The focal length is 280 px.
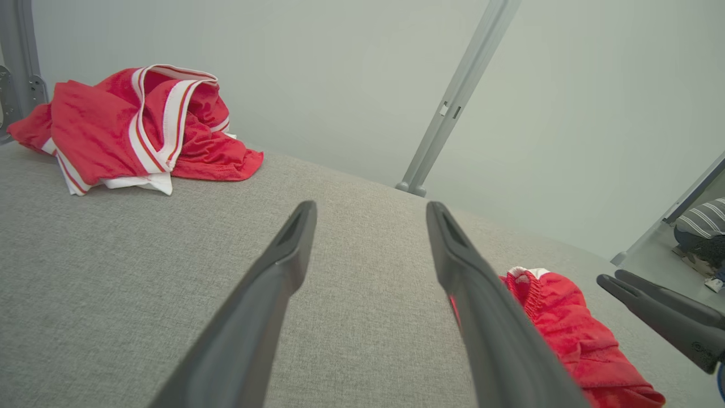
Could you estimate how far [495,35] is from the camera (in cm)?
63.7

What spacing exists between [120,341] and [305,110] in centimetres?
60.5

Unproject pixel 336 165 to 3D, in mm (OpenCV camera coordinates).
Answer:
(-75, -83, 767)

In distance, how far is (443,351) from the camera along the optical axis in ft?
0.763

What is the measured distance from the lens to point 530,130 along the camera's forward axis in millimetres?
760

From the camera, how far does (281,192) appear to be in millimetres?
338

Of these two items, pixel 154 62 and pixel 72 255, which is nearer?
pixel 72 255

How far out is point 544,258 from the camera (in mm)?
452

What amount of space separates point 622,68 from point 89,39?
128.3 cm

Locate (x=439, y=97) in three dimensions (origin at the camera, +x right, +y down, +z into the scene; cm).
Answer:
(19.3, -24.5, 69.3)

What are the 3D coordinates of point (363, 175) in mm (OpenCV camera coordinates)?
(0, -56, 790)

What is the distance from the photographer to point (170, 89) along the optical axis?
295mm

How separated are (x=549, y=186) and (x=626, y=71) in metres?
0.359

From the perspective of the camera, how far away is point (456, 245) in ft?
0.288

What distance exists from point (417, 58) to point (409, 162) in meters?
0.266

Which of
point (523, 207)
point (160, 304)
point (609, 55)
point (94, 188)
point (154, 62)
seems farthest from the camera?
point (523, 207)

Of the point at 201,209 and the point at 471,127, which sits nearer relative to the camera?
the point at 201,209

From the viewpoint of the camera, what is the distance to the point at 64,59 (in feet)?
1.884

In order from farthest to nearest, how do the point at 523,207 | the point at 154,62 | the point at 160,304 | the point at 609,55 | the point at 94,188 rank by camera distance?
the point at 523,207 → the point at 609,55 → the point at 154,62 → the point at 94,188 → the point at 160,304

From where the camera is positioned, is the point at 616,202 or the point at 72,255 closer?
the point at 72,255

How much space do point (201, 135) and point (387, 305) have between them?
0.272 metres

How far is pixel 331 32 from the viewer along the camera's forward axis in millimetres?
601

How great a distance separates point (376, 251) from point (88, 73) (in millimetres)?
788
